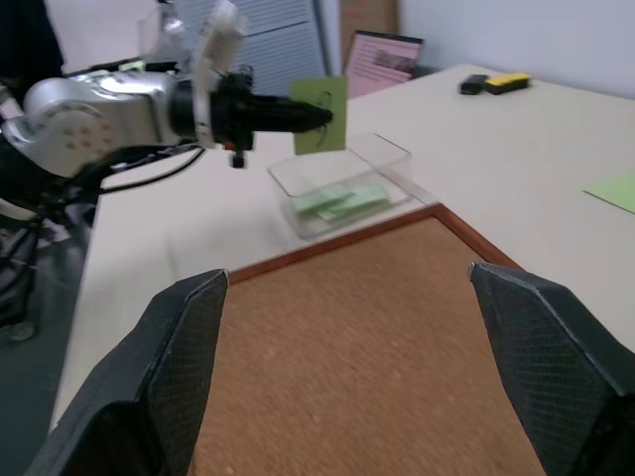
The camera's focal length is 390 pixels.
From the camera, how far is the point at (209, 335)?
8.4 centimeters
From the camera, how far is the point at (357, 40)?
110.8 centimeters
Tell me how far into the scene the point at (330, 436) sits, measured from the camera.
23.7 centimeters
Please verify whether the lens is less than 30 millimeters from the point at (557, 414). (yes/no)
No
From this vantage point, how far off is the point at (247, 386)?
27.6 centimeters
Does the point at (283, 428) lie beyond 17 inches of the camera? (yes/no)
No
